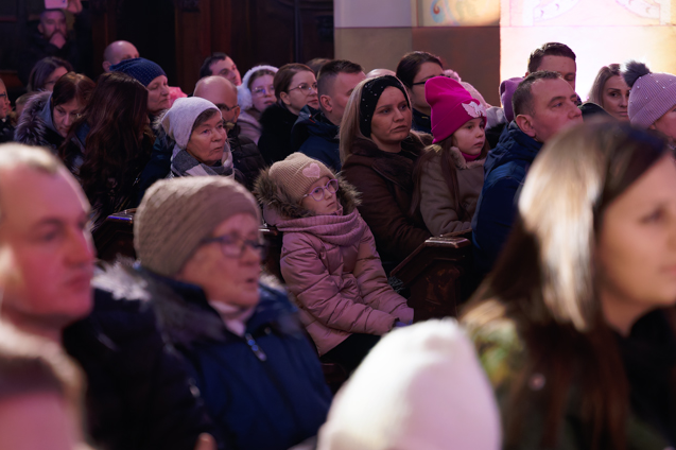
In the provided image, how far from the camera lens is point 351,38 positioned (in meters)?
8.36

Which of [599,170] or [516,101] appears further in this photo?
[516,101]

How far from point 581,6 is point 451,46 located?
109cm

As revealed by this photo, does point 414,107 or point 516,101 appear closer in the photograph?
point 516,101

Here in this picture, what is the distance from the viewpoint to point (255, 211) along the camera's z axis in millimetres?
2358

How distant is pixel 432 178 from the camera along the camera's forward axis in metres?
4.35

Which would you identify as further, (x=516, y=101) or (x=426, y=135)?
(x=426, y=135)

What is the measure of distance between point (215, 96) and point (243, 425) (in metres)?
4.00

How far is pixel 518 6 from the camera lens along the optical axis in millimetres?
7582

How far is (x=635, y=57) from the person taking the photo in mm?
7209

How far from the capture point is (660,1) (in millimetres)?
7091

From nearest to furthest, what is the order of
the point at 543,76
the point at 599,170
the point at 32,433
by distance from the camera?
the point at 32,433 → the point at 599,170 → the point at 543,76

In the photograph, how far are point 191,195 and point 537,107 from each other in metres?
1.86

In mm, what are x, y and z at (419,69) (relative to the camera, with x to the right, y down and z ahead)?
(449, -854, 5430)

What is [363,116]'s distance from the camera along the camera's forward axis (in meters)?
4.59

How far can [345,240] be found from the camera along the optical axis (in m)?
3.91

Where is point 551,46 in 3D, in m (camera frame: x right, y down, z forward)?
(1.14, -0.96, 5.29)

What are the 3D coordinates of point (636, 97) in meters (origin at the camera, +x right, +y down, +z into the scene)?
(1.34, -0.57, 4.41)

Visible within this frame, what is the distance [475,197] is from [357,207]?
1.74ft

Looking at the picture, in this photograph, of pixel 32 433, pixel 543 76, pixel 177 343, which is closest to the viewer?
pixel 32 433

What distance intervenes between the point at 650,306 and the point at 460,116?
105 inches

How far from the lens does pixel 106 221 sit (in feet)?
15.0

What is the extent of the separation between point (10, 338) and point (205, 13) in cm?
999
